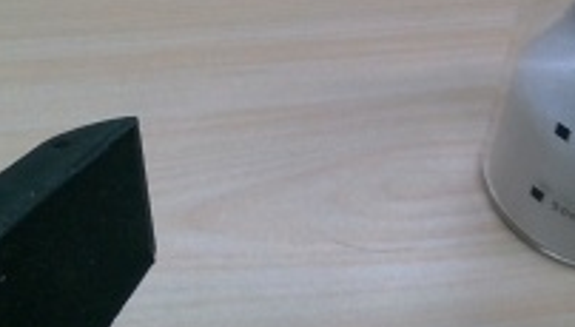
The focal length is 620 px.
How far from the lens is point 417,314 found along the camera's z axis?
0.174 meters

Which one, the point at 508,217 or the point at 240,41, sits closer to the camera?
the point at 508,217

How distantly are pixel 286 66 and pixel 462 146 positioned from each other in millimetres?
74

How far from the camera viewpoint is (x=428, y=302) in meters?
0.176

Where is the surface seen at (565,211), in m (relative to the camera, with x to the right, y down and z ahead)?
(0.077, 0.014, 0.163)

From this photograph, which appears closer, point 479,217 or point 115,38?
point 479,217

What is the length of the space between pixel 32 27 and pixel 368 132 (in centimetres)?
14.1

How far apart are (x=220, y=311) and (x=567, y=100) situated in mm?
109

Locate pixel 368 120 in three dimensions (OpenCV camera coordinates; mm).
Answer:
(29, -15, 218)

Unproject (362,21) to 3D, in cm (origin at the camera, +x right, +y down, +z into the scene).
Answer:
(3.2, -5.9, 25.1)

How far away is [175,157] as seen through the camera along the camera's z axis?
0.213 meters

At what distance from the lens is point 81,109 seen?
229 mm

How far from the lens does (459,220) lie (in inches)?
7.53

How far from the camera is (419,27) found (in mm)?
247

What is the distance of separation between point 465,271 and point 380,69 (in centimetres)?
8.8

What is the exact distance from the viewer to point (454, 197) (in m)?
0.197

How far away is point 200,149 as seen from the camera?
0.705ft

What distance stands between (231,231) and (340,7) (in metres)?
0.113

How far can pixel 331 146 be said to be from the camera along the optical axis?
0.696 feet

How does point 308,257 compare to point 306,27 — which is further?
point 306,27

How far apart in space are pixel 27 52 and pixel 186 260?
0.114 meters
